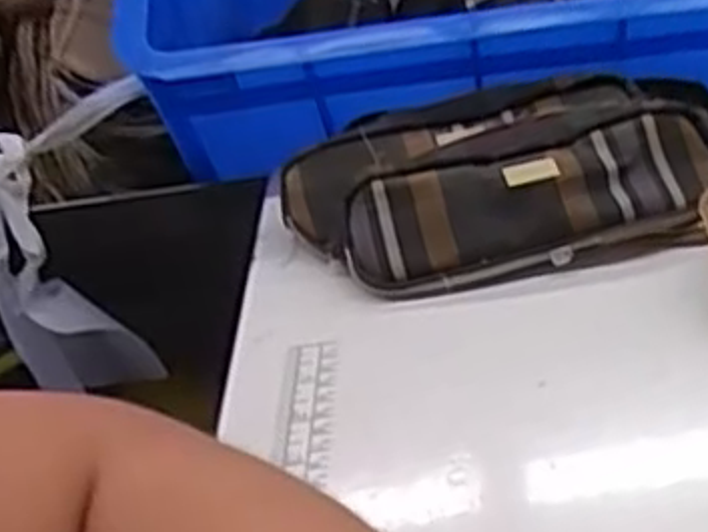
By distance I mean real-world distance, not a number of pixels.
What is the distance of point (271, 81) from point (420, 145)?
9.3 centimetres

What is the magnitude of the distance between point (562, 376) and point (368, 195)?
13.6 centimetres

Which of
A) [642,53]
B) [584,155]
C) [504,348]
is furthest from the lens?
[642,53]

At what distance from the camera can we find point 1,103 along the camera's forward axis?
756 millimetres

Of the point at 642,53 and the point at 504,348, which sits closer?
the point at 504,348

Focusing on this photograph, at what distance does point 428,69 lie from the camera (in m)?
0.600

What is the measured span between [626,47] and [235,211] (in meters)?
0.272

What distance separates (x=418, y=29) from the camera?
23.06 inches

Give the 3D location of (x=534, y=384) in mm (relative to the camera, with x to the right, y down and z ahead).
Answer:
(74, 48, 449)

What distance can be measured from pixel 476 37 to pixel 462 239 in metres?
0.130

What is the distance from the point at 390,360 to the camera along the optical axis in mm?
481

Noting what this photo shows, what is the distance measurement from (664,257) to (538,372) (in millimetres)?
101

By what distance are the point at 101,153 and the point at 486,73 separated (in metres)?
0.229

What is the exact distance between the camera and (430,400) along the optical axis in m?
0.453

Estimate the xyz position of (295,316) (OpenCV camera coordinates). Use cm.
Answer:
(-2.4, 2.3, 51.9)

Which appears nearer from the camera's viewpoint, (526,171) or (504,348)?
(504,348)

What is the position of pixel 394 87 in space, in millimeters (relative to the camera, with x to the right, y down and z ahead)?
(24, -96, 607)

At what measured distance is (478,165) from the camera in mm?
536

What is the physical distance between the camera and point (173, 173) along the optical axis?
678 millimetres

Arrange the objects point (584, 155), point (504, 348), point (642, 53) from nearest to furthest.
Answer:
point (504, 348) → point (584, 155) → point (642, 53)

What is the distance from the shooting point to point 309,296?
532 mm

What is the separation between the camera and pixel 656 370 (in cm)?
43.9
